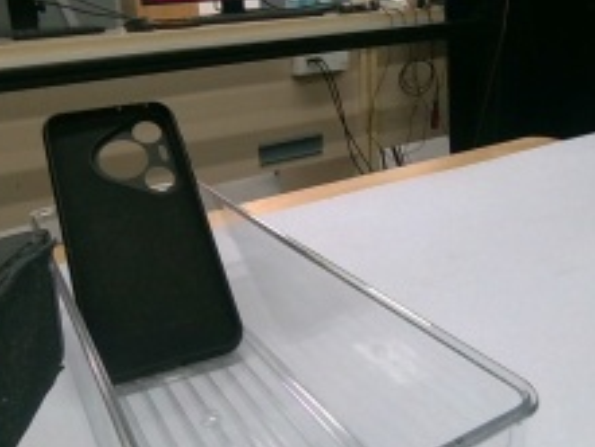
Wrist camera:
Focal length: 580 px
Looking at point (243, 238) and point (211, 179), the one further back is point (211, 179).
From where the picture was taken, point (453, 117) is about 1.67 meters away.
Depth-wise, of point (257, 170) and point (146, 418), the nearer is point (146, 418).
